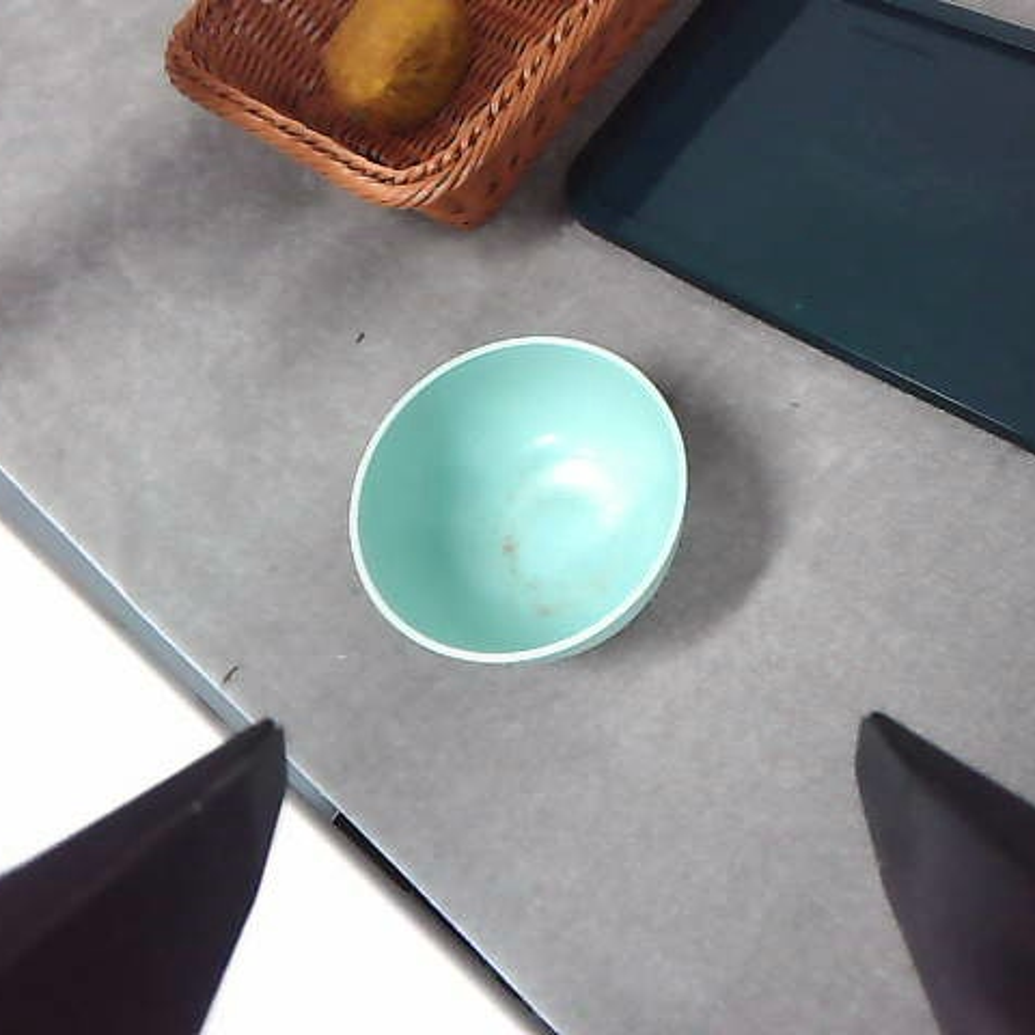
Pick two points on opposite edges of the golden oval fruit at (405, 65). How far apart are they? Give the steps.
Physical span ≈ 6.4 cm
Edges: (324, 65), (466, 65)
Span in the image = 466 − 324 = 142 px
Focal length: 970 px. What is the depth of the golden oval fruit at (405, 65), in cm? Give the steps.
Distance = focal length × physical span ÷ span in the image = 970 × 6.4 ÷ 142 = 43.7 cm
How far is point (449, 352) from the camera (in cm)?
42.7
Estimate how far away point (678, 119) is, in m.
0.435
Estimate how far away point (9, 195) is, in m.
0.540
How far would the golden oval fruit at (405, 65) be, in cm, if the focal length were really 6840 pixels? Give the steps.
Distance = focal length × physical span ÷ span in the image = 6840 × 6.4 ÷ 142 = 308.3 cm
